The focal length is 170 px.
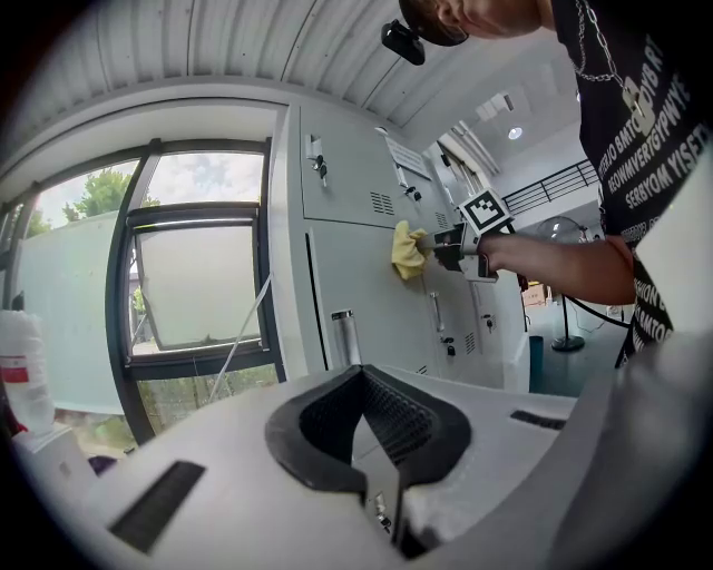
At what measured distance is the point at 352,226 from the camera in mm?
348

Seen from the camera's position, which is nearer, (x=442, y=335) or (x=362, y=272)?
(x=362, y=272)

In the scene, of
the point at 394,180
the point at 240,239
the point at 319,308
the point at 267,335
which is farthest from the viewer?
the point at 240,239

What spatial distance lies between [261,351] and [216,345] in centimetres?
26.3

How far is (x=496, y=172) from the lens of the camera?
458.3 cm

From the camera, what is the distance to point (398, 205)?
44.9 cm

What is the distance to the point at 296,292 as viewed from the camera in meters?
0.263

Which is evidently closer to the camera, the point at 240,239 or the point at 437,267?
the point at 437,267

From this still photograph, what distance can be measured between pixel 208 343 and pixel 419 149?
2.445 meters

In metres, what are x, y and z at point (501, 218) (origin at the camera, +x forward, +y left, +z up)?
(0.212, -0.232, 0.103)

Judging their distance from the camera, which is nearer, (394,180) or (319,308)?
(319,308)

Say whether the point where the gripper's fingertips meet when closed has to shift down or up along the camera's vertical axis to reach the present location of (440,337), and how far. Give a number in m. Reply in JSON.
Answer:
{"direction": "down", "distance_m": 0.098}

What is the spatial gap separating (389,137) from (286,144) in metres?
0.445

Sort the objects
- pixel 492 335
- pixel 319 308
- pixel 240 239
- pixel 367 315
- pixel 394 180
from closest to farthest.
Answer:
pixel 319 308
pixel 367 315
pixel 394 180
pixel 492 335
pixel 240 239

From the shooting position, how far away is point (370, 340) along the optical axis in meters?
0.299

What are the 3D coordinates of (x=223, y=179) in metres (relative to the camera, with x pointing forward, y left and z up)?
(0.890, 0.946, 0.729)

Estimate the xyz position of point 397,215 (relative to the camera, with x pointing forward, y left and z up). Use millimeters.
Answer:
(435, -109, 184)

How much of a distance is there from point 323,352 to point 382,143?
0.679 metres

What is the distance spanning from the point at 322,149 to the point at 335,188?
0.426 feet

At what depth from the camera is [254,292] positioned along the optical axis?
89.2 centimetres

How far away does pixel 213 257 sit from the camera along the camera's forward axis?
816 millimetres

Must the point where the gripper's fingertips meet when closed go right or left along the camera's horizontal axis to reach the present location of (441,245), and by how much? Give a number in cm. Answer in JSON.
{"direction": "right", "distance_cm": 15.7}

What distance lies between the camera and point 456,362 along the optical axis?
443 millimetres

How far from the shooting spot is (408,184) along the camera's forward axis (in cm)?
50.9

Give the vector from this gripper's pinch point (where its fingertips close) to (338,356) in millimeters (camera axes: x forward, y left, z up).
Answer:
(148, 39, -67)

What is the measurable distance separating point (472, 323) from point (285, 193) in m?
0.695

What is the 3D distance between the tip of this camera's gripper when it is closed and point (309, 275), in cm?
20.1
